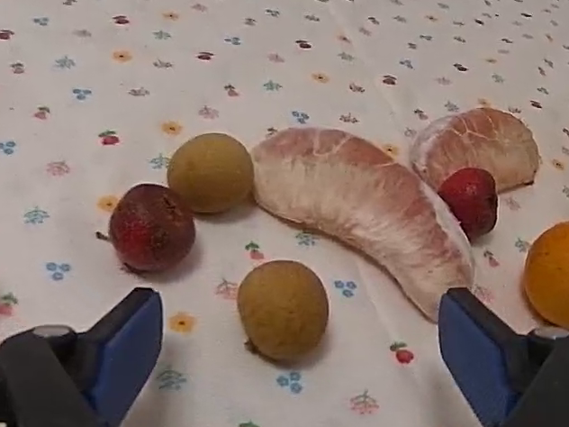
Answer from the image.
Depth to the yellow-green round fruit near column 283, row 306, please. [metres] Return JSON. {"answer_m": 0.177}
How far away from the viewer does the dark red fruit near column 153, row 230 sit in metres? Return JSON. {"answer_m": 0.185}
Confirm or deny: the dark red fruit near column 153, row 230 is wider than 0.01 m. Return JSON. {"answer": true}
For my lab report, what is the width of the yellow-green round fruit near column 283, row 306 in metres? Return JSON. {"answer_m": 0.024}
